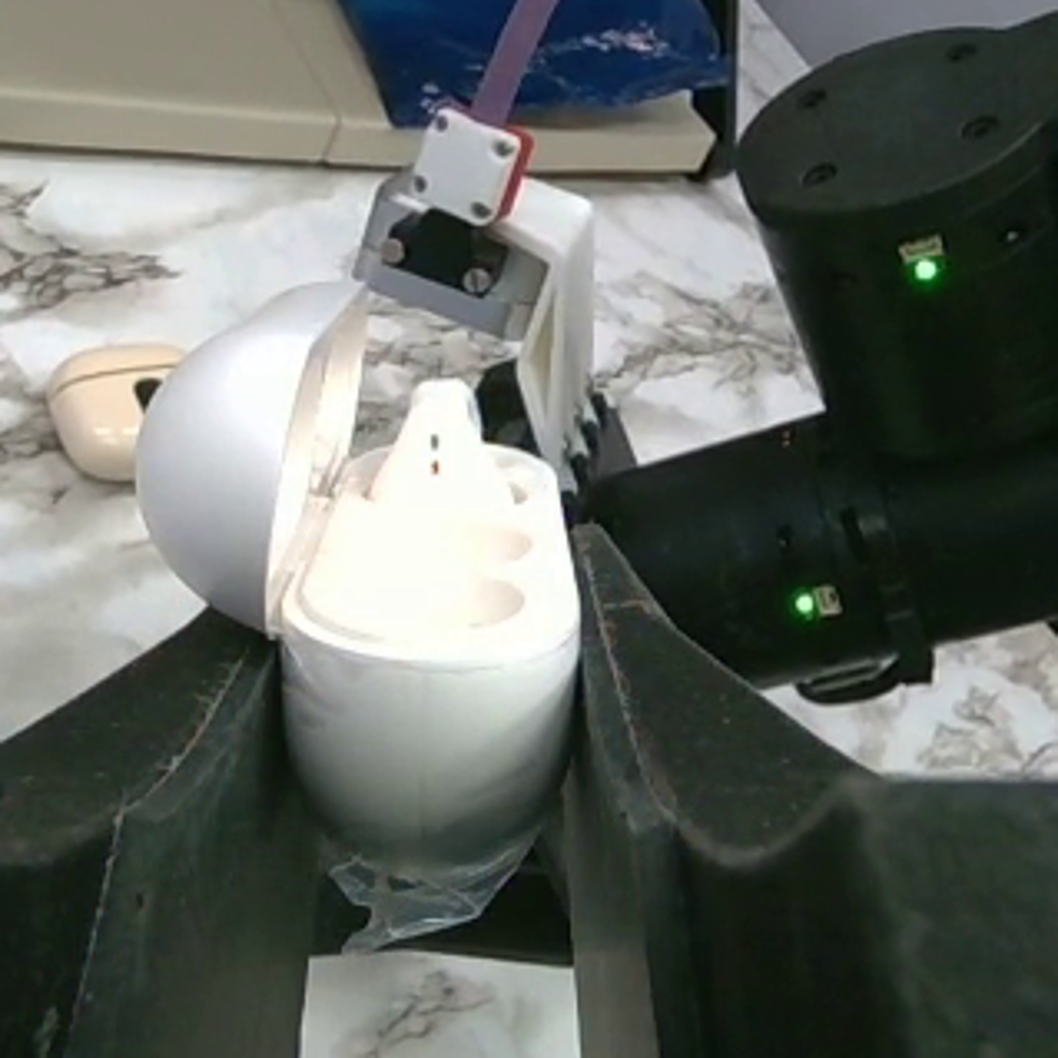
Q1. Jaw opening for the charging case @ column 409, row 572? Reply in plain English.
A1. The charging case @ column 409, row 572 has a width of 4.6 centimetres.

